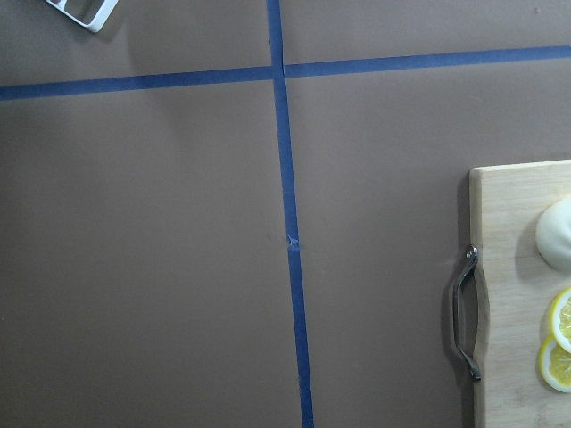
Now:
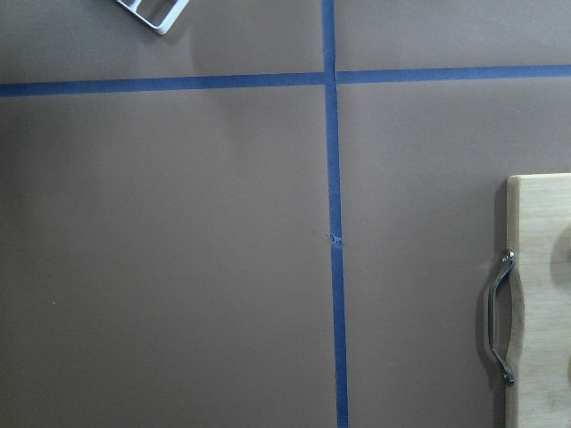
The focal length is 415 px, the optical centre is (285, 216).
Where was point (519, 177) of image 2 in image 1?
[481, 170]
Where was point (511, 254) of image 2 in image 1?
[475, 250]
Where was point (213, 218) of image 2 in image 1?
[163, 225]
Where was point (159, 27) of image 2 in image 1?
[89, 25]
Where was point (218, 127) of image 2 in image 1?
[161, 130]
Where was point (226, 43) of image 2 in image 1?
[165, 38]
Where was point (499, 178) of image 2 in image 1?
[461, 171]
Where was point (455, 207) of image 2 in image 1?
[416, 203]
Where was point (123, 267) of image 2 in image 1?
[71, 280]
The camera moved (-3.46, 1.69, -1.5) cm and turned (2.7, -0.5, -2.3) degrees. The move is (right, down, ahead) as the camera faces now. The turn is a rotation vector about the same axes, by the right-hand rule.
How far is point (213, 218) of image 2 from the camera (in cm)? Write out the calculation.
In image 1: (163, 225)
Lens distortion: small
With the camera's turn undone = (163, 225) rotated by (-2.7, 0.5, 2.3) degrees = (166, 240)
Shift in x = 166 - 213 = -47 px
Pixels from centre = 166 - 285 = -119 px
Depth = (focal length × move right - pixels from centre × move ahead) / shift = (415 × (-3.46) - (-119) × (-1.5)) / (-47) = (-1435.9 - 178.5) / (-47) = -1614.4 / (-47) = 34.3 cm
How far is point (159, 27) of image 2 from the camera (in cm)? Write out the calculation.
In image 1: (89, 25)
Lens distortion: small
With the camera's turn undone = (89, 25) rotated by (-2.7, 0.5, 2.3) degrees = (105, 42)
Shift in x = 105 - 159 = -54 px
Pixels from centre = 105 - 285 = -180 px
Depth = (focal length × move right - pixels from centre × move ahead) / shift = (415 × (-3.46) - (-180) × (-1.5)) / (-54) = (-1435.9 - 270) / (-54) = -1705.9 / (-54) = 31.6 cm
